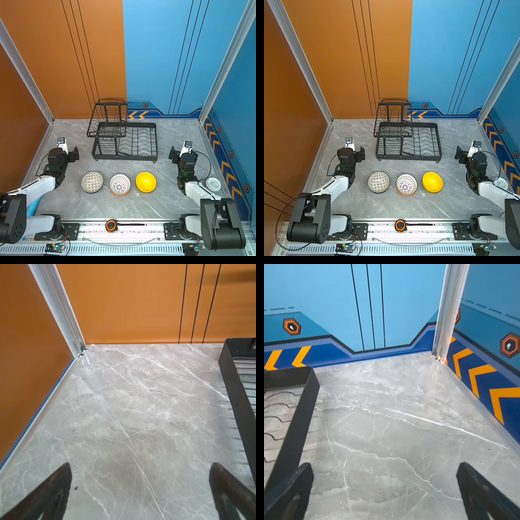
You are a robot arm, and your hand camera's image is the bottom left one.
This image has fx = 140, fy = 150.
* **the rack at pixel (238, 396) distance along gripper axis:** 0.130 m
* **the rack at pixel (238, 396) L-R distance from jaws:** 0.149 m to the right
